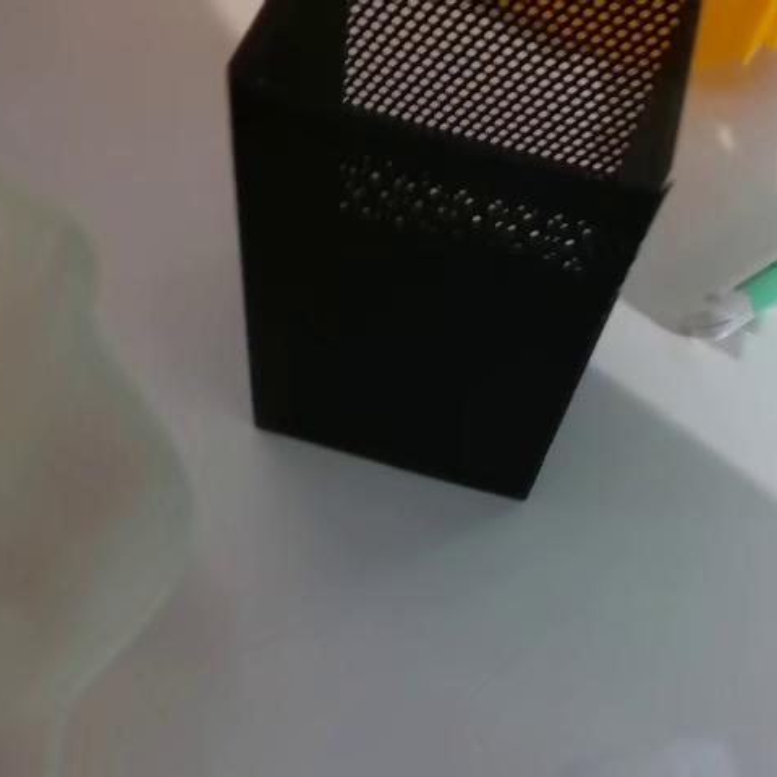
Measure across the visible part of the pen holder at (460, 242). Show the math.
True size ~ 7.5 cm
Opposite edges: (242, 250), (638, 250)
Apparent size = 638 - 242 = 396 px
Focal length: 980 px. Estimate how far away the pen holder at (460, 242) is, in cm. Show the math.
Distance = focal length * true size / apparent size = 980 * 7.5 / 396 = 18.6 cm
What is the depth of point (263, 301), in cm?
20.1
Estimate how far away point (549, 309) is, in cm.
18.2
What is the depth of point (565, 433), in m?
0.255
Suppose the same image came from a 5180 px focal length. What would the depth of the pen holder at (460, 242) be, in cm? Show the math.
Distance = focal length * true size / apparent size = 5180 * 7.5 / 396 = 98.1 cm
